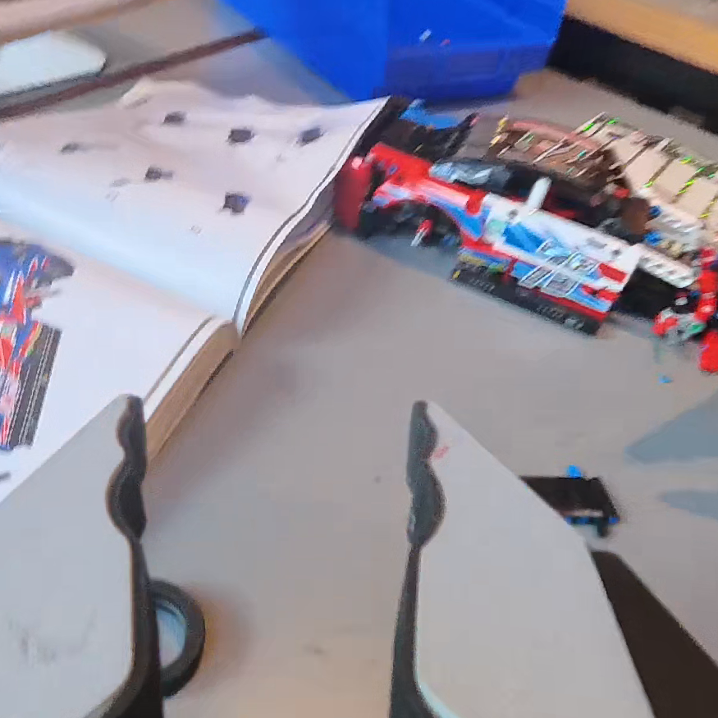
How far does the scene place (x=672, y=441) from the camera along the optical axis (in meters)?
0.382

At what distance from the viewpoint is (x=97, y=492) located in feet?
0.313

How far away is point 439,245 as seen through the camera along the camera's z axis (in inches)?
18.93

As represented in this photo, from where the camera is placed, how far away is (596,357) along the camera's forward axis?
42.5 centimetres

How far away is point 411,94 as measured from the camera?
0.625 meters

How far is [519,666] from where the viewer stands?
0.073 metres

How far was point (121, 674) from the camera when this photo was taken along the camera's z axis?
66 mm

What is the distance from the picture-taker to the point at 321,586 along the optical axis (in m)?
0.259
